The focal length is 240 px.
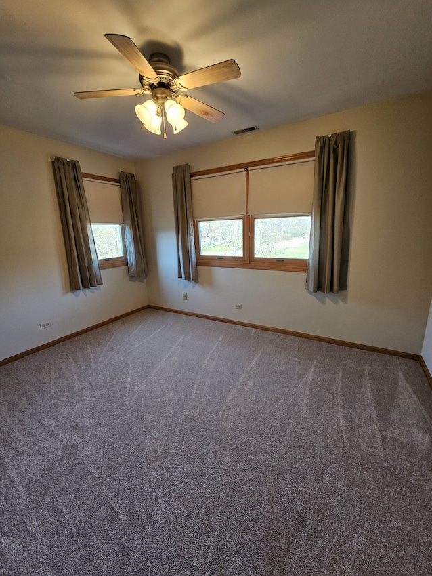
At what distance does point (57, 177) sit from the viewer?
9.80ft

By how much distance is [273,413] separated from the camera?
1.92 m

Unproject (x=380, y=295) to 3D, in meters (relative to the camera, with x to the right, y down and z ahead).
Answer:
(1.85, 0.08, 2.64)

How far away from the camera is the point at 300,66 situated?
5.76ft

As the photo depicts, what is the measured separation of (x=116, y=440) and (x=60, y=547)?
60 centimetres

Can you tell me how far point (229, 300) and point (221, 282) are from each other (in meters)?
0.30

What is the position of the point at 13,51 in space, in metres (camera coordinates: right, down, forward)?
(-1.32, -1.53, 1.53)

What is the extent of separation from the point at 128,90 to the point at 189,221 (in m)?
2.01

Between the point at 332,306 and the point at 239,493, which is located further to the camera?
the point at 332,306

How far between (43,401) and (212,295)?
2.43 m

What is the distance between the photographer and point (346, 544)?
3.64 ft

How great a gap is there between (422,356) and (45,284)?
178 inches

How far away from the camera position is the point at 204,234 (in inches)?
147

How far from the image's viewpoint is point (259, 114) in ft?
8.25

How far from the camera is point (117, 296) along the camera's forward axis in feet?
13.1

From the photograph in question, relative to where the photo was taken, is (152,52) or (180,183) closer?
(152,52)

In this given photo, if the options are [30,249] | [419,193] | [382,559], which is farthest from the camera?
[30,249]

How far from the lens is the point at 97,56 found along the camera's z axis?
1616mm

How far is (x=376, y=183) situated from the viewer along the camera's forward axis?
246cm

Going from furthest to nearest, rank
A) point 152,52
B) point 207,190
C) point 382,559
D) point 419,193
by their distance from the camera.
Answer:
point 207,190
point 419,193
point 152,52
point 382,559

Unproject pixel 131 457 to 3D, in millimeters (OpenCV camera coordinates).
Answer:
(-567, 1131, 1570)

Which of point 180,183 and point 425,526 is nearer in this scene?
point 425,526

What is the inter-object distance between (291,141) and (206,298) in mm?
2433
